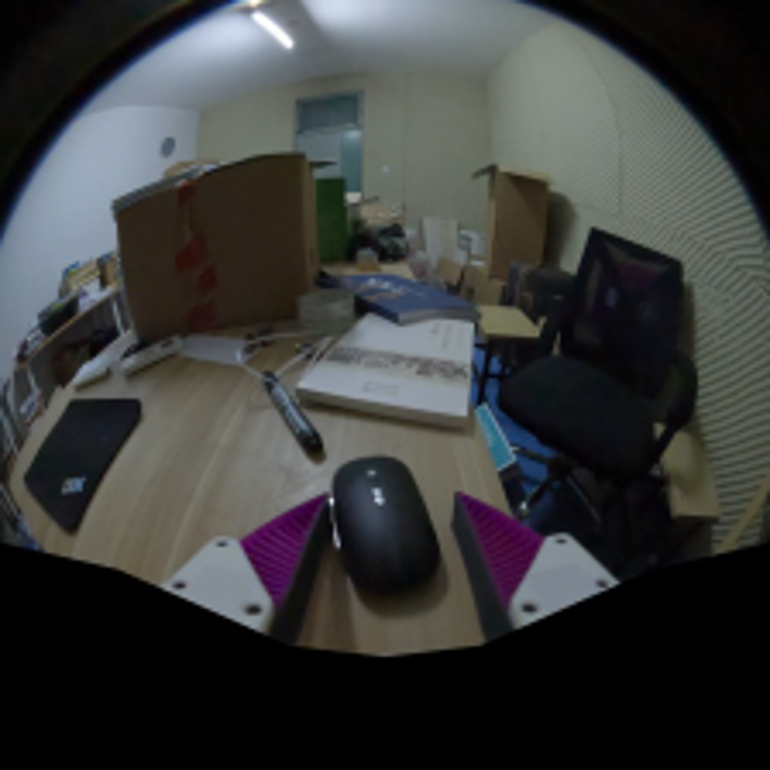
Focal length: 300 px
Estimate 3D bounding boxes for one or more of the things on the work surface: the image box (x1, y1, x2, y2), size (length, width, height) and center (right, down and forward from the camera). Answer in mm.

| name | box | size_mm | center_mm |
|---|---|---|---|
| black computer mouse | [333, 457, 440, 595] | [82, 54, 37] | [-2, 87, 167] |

